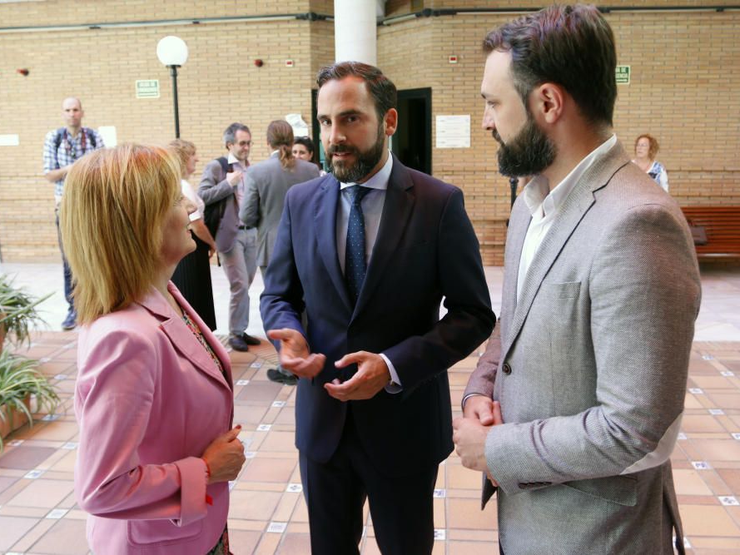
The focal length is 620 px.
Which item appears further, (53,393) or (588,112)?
(53,393)

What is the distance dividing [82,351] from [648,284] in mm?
1097

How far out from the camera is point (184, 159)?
4.93 m

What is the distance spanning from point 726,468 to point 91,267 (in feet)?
11.8

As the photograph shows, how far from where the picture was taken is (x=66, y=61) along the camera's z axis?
1041 centimetres

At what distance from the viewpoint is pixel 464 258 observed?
191 centimetres

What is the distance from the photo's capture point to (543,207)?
1.29 m

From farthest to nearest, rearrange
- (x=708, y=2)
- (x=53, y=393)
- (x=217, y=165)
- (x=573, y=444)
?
(x=708, y=2) → (x=217, y=165) → (x=53, y=393) → (x=573, y=444)

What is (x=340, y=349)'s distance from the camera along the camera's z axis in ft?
6.22

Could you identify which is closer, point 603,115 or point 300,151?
point 603,115

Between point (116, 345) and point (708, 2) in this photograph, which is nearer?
point (116, 345)

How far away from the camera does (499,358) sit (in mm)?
1577

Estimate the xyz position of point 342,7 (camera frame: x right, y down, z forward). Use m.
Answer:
(-0.33, -3.24, 7.50)

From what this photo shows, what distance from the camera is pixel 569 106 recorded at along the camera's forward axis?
120 centimetres

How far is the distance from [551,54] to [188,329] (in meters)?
1.00

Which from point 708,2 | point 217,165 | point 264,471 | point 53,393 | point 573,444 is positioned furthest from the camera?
point 708,2

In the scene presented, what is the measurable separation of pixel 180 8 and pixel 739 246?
9379mm

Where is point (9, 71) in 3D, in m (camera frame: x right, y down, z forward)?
(-6.01, -3.45, 10.54)

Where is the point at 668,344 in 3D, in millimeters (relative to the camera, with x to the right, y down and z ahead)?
(504, 112, 1041)

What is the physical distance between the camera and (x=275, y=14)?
9.85 meters

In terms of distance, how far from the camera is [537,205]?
139 centimetres

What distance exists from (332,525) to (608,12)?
30.8ft

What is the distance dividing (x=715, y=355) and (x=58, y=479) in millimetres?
5231
